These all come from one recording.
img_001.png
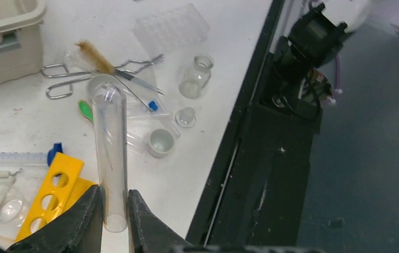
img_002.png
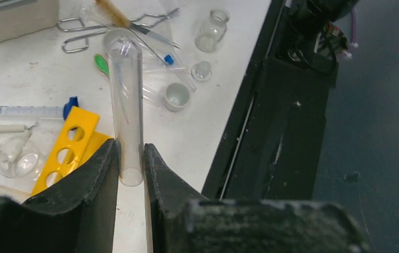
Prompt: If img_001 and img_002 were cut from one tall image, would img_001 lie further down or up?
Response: up

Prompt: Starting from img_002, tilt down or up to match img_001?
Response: up

